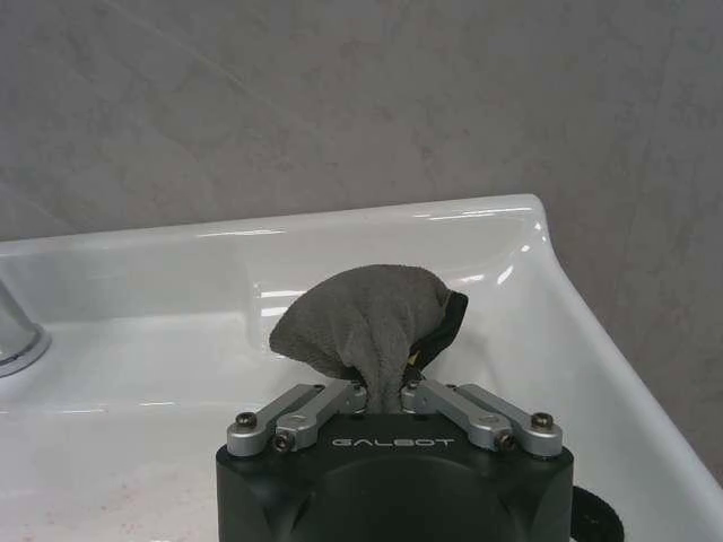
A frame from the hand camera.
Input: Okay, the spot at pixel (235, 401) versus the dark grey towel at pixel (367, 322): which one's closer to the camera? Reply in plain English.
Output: the dark grey towel at pixel (367, 322)
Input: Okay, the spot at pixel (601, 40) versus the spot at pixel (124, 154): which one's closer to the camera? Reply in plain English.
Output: the spot at pixel (601, 40)
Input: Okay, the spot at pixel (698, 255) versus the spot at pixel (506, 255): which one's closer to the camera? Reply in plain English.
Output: the spot at pixel (506, 255)
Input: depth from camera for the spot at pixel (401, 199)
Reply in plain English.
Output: Roughly 327 millimeters from the viewpoint.
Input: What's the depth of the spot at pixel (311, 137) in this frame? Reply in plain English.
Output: 304 millimeters from the camera.
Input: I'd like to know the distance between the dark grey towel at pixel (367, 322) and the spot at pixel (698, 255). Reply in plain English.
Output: The distance is about 306 millimeters.
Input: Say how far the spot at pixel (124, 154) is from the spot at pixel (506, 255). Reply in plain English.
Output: Around 278 millimeters, point to point.
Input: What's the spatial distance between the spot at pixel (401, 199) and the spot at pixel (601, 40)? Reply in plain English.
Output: That's roughly 159 millimeters.
